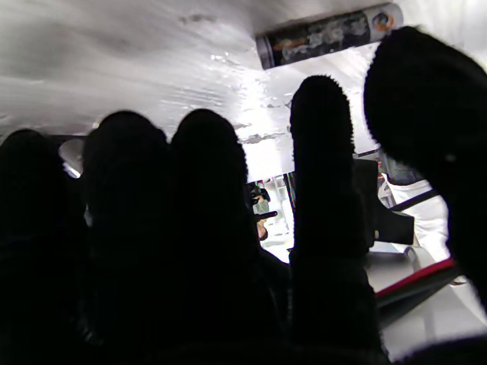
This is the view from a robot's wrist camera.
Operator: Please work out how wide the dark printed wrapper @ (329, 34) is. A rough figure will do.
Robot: Probably around 1 centimeter.
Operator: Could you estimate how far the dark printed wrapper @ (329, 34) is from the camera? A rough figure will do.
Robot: The camera is 10 centimeters from the dark printed wrapper @ (329, 34).
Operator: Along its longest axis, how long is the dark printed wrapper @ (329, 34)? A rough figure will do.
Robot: Somewhere around 4 centimeters.
